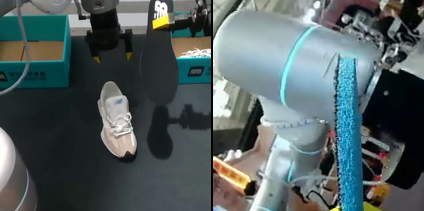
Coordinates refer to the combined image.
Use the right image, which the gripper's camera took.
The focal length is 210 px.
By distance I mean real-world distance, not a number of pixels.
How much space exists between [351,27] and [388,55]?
1.14 meters

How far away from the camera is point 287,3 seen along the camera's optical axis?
6176 millimetres

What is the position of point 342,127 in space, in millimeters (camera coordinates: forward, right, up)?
(76, 9, -8)

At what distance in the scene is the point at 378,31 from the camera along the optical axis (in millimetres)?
3961

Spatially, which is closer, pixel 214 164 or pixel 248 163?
pixel 214 164

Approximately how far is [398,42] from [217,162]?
500.0cm

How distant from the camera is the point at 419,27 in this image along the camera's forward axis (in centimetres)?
432.4

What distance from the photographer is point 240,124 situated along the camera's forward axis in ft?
24.32

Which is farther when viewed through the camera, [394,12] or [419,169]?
[394,12]

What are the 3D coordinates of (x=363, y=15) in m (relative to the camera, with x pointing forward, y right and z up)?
(4.826, 1.041, 2.305)

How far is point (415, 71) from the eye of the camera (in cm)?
343.0

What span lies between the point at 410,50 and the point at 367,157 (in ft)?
7.97

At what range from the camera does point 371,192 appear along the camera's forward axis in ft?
6.30

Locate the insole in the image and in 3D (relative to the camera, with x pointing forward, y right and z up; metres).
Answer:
(347,131), at (0.075, 0.011, -0.010)

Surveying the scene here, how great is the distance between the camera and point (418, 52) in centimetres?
367.6

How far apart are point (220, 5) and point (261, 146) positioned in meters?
5.14

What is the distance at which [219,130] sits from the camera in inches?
255.59

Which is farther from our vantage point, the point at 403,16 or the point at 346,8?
the point at 346,8
